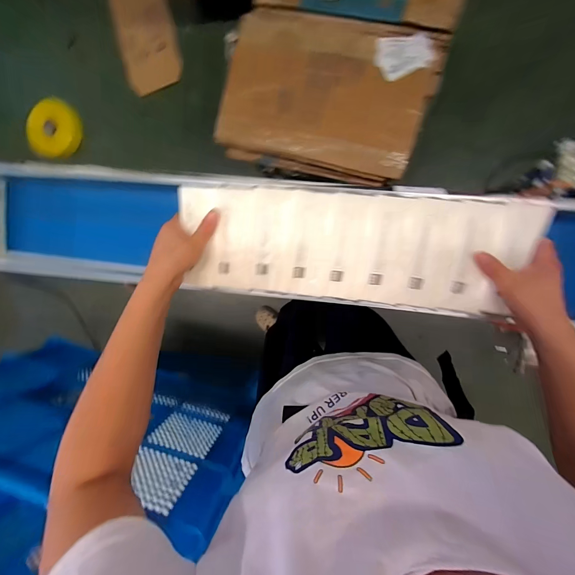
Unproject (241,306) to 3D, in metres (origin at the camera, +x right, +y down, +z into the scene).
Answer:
(-0.238, 0.096, 1.500)

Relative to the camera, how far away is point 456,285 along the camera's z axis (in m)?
0.374

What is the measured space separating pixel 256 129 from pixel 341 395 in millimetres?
781

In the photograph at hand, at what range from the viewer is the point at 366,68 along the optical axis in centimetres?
76.1

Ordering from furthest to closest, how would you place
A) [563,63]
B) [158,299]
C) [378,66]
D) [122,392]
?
[563,63], [378,66], [158,299], [122,392]

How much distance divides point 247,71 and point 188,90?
765 millimetres

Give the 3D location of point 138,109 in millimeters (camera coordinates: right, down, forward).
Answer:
(-790, -945, 1546)

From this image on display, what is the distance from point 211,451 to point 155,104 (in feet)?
5.420

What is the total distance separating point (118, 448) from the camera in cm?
31.2

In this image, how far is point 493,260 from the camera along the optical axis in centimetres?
35.4

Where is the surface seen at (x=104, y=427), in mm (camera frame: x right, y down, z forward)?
(-192, 147, 306)

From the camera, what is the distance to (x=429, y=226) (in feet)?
1.199

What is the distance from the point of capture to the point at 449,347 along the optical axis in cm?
105.0

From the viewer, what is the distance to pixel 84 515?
0.273 m

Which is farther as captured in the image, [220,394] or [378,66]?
[220,394]

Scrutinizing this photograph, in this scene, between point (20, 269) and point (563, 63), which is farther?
point (563, 63)

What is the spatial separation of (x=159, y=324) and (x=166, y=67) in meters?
1.675

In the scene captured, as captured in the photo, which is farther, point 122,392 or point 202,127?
point 202,127

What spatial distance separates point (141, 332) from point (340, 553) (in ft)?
0.966

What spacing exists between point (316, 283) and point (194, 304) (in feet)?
4.163

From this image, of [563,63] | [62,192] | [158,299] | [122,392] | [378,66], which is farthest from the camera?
[563,63]

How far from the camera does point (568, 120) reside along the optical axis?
124.1cm

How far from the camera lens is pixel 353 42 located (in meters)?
0.778
